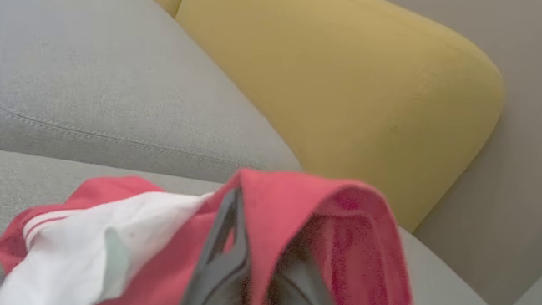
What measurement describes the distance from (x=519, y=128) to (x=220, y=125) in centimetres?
61.0

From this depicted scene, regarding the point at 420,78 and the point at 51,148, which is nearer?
the point at 51,148

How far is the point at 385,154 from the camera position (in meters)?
0.757

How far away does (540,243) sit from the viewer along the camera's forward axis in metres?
0.794

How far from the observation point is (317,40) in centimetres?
90.7

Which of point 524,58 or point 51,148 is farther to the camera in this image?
point 524,58

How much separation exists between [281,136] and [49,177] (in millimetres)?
637

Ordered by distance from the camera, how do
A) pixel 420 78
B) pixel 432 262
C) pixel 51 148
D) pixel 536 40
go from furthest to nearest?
pixel 536 40 → pixel 420 78 → pixel 432 262 → pixel 51 148

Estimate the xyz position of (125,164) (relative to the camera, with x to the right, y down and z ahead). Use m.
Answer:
(-0.191, 0.016, 0.530)

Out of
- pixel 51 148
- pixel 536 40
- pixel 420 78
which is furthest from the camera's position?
pixel 536 40

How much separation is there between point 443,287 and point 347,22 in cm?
55.9

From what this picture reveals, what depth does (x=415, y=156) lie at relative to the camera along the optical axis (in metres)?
0.777

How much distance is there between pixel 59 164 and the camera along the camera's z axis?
13.84 inches

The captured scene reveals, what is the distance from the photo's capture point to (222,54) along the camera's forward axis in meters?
1.210

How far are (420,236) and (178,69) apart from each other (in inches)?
25.66

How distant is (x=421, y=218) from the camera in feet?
3.024

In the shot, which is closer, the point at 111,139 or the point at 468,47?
the point at 111,139

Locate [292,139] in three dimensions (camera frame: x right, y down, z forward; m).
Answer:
(0.047, -0.028, 0.895)

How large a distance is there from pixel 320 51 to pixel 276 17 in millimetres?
218

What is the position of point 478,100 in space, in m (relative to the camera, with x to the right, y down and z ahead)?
(0.387, -0.096, 0.782)

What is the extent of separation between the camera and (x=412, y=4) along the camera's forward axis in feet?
3.628

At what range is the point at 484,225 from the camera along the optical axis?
852 millimetres

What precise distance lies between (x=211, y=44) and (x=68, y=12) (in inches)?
21.44
